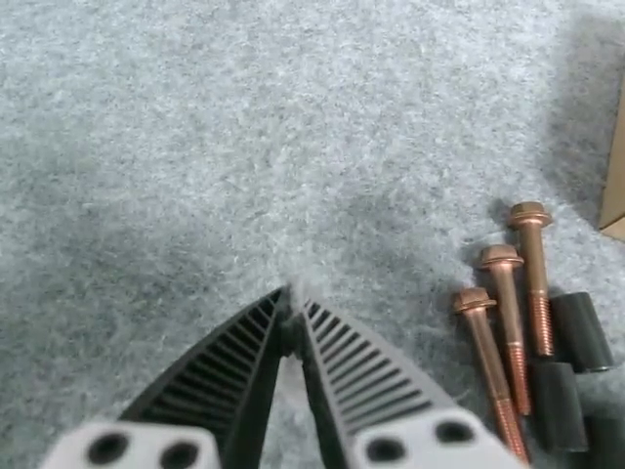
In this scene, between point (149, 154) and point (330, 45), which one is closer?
point (149, 154)

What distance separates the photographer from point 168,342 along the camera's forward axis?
0.610ft

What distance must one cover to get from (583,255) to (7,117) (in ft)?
0.992

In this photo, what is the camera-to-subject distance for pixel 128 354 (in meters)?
0.183

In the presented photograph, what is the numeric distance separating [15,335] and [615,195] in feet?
0.933

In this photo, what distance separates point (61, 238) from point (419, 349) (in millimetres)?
169

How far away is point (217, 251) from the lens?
205 millimetres

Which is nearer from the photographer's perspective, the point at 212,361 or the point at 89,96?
the point at 212,361

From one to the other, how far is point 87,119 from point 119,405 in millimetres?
147

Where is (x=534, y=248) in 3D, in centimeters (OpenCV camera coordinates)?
(10.4, 0.7, 20.8)

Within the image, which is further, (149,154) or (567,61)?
(567,61)

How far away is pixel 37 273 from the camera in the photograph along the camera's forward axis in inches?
7.69

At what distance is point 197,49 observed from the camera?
260 mm

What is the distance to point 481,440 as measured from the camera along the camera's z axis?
0.071m

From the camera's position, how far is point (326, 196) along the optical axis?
222 mm

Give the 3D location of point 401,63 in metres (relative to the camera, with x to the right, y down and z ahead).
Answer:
(0.054, -0.103, 0.268)

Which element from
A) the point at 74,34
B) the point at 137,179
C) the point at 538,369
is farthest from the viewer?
the point at 74,34

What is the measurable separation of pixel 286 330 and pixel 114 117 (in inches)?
6.91

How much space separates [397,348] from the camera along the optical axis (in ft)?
0.619

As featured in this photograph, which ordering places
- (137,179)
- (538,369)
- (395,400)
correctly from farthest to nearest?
(137,179), (538,369), (395,400)

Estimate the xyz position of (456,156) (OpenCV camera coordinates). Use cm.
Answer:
(7.8, -4.2, 24.0)

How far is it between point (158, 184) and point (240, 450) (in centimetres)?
16.4

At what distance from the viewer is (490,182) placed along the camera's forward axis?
235mm
